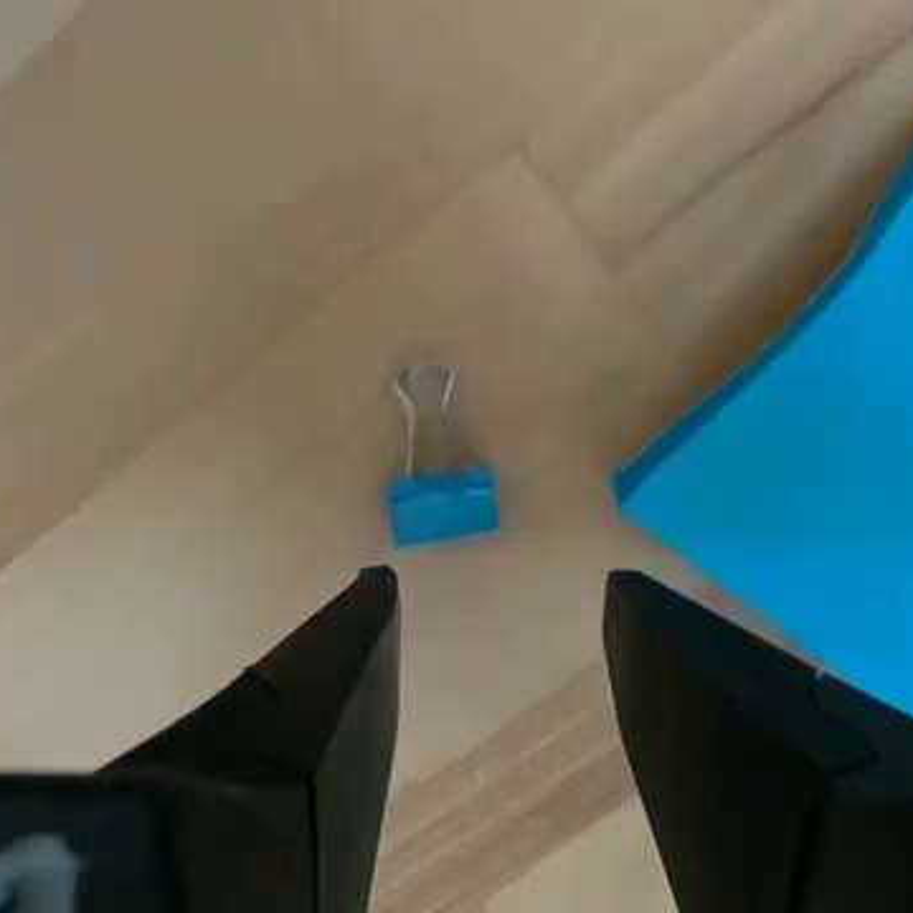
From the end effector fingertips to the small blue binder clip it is 17 mm.
